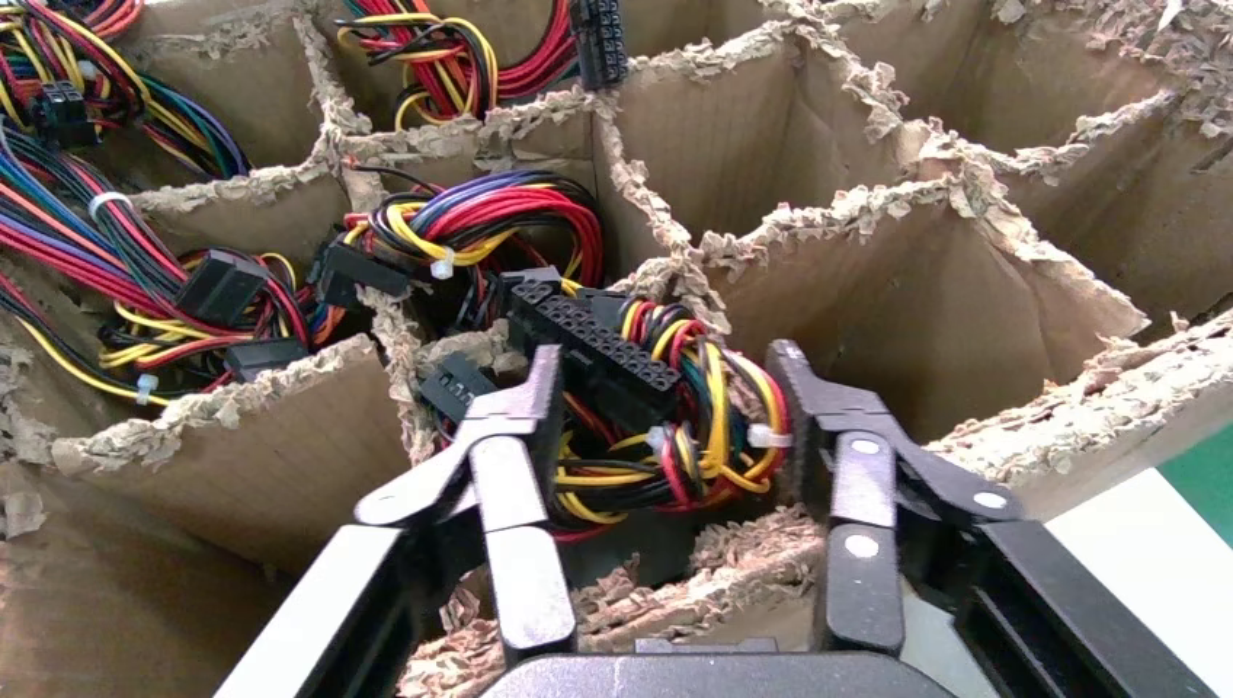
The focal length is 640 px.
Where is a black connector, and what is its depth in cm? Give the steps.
Location: (229, 277)
Edge pixels: (195, 270), (247, 306)
Size in the image = sqrt((247 - 195)**2 + (306 - 270)**2) = 63 px
True size ~ 1.7 cm
Distance = focal length * true size / size in the image = 640 * 1.7 / 63 = 17.3 cm
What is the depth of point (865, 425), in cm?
12.6
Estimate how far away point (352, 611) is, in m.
0.08
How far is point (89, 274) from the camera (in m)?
0.19
